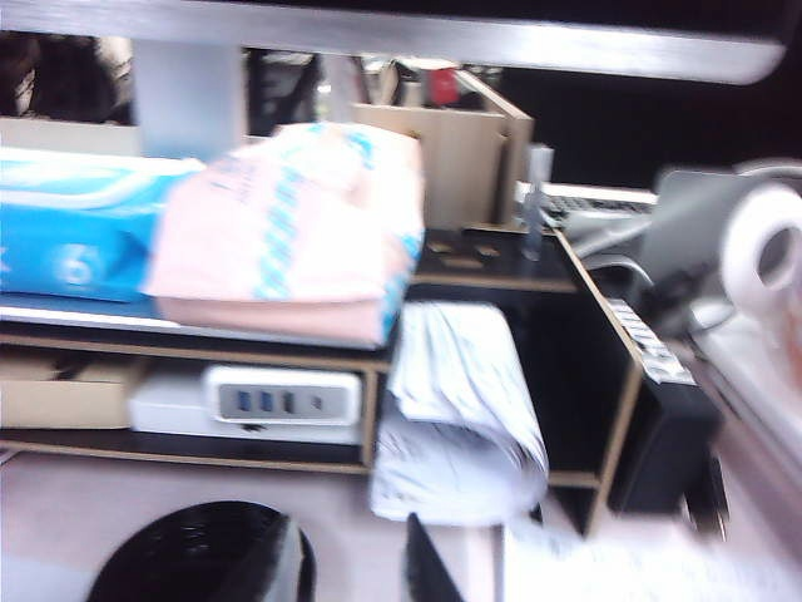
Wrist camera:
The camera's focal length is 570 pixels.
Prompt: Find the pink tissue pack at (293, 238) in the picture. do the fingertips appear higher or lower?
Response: lower

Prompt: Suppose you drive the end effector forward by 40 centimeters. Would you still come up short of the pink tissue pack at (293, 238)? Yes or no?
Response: no

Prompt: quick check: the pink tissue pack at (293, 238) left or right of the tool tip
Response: left

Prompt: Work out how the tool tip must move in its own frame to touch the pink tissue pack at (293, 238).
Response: left by 4.8 centimeters, then down by 3.3 centimeters, then forward by 17.7 centimeters

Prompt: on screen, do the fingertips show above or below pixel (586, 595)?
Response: above

